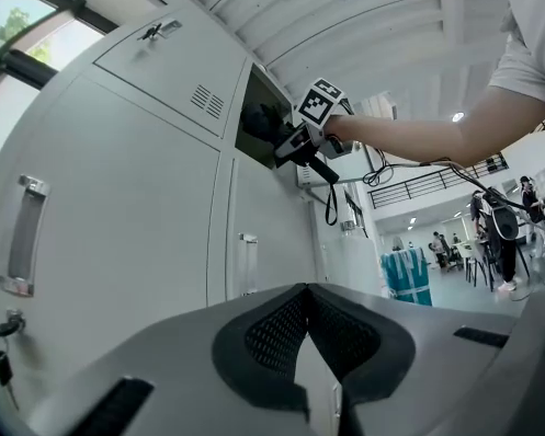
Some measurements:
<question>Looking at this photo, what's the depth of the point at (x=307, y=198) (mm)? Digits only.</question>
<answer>512</answer>
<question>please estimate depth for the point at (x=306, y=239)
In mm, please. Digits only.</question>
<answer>446</answer>
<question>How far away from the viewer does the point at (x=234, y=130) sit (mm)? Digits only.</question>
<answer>327</answer>
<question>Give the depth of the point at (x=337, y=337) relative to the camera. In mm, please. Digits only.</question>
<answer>75</answer>
